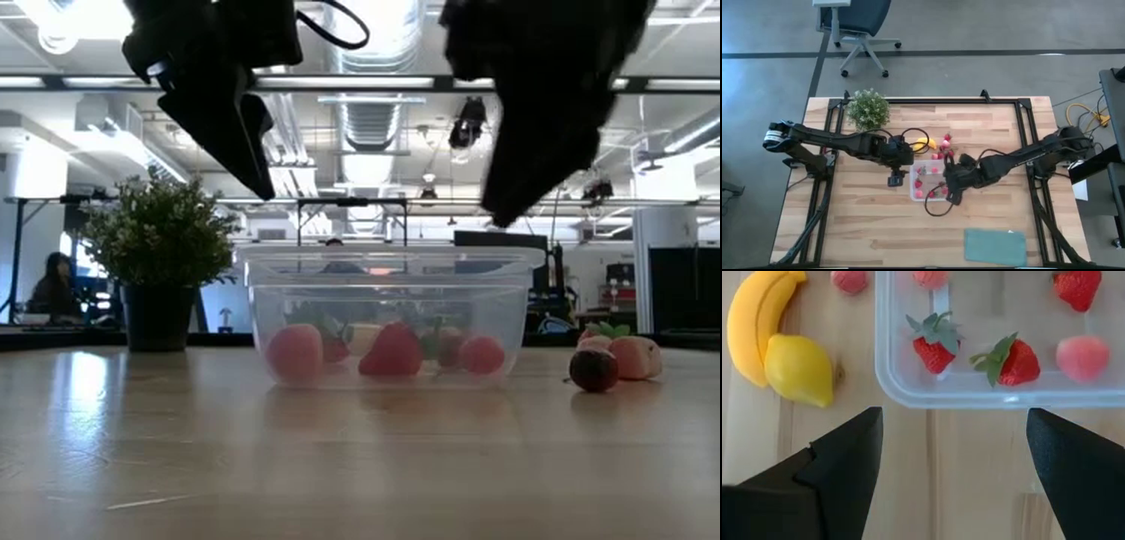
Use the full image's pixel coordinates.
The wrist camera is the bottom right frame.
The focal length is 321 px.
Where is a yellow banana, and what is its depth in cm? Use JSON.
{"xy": [757, 318], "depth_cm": 23.3}
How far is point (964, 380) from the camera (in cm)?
24.0
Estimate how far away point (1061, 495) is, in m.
0.085
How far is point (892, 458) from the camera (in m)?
0.237
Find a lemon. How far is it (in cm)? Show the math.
Pixel: (798, 369)
Edges: (765, 366), (833, 373)
Apparent span = sqrt((833 - 765)^2 + (373 - 366)^2) = 68 px
True span: about 4.6 cm
Distance = focal length * true span / apparent span = 321 * 4.6 / 68 = 21.7 cm
